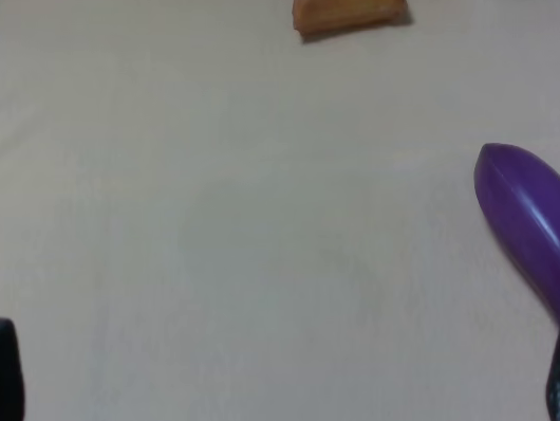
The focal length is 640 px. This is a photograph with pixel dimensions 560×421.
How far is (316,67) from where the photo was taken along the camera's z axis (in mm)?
473

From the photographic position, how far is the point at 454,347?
1.176 feet

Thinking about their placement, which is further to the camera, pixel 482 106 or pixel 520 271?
pixel 482 106

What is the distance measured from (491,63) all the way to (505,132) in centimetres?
6.1

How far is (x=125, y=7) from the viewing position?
0.52 meters

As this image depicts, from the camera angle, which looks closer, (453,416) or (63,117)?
(453,416)

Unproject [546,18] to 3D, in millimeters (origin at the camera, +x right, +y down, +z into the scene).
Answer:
(196, -141, 481)

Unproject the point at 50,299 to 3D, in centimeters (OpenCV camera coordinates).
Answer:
(-13.9, 5.4, 38.8)

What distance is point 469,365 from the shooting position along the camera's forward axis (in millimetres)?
353

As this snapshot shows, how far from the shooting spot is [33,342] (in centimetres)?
37.4

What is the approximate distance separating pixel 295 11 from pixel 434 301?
0.24m

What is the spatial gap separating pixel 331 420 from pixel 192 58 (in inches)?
11.13

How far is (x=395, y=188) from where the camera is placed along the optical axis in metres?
0.41

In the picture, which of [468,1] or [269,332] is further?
[468,1]

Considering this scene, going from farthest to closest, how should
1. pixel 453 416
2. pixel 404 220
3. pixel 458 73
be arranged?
pixel 458 73 > pixel 404 220 > pixel 453 416

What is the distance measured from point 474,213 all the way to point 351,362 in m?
0.12

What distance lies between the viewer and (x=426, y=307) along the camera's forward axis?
371 mm

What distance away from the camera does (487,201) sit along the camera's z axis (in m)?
0.38

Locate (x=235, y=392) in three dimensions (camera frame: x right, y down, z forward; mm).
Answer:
(-25, 99, 352)

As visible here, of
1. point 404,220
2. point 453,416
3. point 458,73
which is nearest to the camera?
point 453,416

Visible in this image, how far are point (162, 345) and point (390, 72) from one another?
24.9 centimetres

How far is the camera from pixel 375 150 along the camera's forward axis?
0.43 meters

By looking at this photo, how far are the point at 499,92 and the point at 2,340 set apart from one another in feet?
1.35
